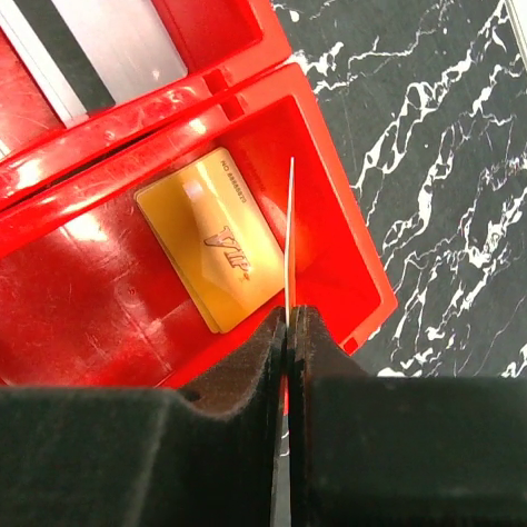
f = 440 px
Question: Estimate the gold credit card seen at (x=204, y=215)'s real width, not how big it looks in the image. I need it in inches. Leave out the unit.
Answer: 2.1

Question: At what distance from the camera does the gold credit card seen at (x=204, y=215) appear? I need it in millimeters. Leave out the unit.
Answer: 221

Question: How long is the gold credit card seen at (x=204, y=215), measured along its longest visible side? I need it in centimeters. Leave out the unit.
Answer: 8.4

